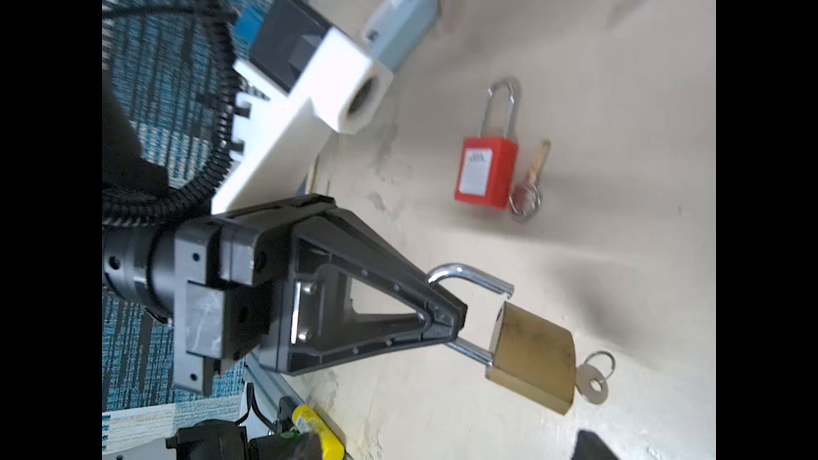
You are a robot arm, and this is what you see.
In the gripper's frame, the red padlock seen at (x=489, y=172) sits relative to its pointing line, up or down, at 0.9 centimetres up.
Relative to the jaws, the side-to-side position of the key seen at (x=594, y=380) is 8.5 centimetres right.
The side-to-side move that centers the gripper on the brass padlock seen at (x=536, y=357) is 4.4 centimetres right.
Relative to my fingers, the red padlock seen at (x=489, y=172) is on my right.
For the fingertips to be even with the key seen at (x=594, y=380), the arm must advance 9.6 centimetres.
